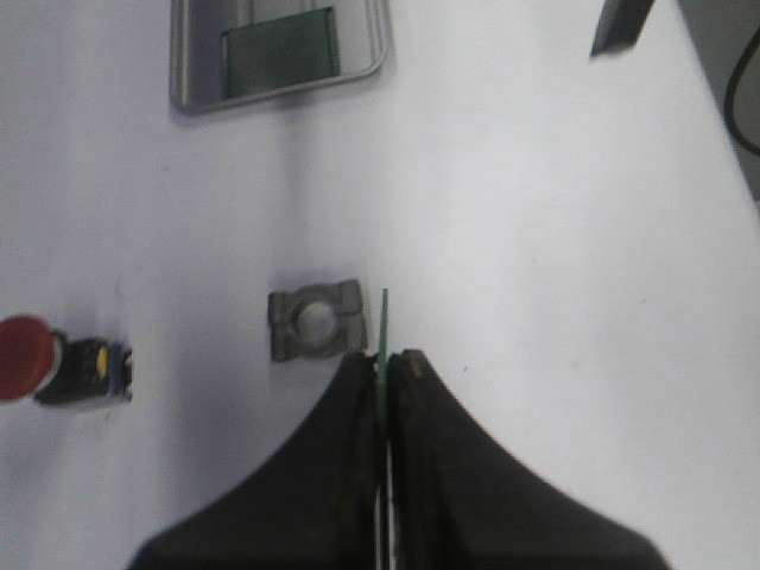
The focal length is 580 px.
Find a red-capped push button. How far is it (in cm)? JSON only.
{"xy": [27, 344], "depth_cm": 26.9}
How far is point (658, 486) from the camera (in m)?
0.277
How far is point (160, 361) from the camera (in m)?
0.337
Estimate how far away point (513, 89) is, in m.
0.360
